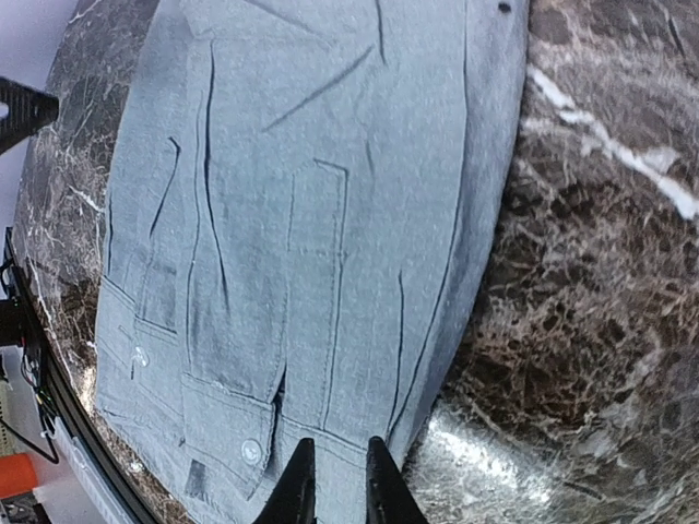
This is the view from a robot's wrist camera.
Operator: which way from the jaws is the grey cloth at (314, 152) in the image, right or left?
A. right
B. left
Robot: B.
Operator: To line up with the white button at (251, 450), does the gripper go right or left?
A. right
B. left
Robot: B.
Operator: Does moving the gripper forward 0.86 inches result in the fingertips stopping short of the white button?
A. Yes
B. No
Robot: A.
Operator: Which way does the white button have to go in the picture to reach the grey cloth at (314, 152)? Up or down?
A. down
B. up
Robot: B.
